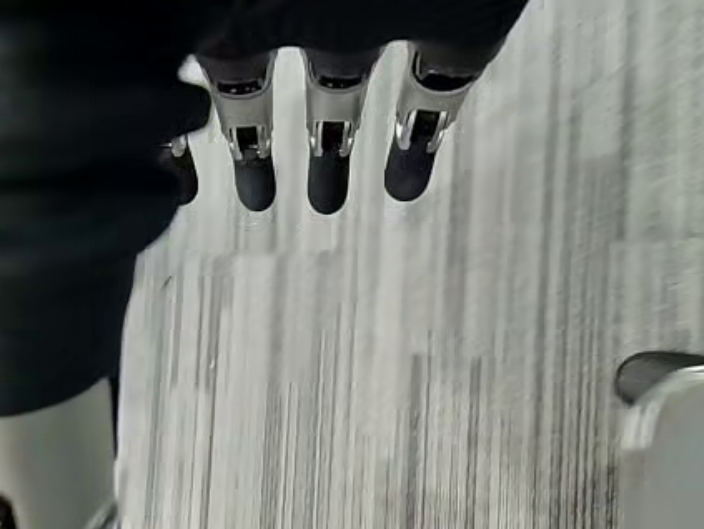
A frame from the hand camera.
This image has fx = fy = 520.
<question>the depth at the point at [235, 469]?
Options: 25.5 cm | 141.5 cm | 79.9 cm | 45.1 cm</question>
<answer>79.9 cm</answer>
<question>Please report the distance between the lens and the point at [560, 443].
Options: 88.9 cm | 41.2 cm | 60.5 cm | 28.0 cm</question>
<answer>60.5 cm</answer>
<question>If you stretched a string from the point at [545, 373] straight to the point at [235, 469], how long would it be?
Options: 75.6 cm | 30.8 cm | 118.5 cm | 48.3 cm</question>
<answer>48.3 cm</answer>
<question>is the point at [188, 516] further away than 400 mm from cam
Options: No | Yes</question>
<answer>Yes</answer>
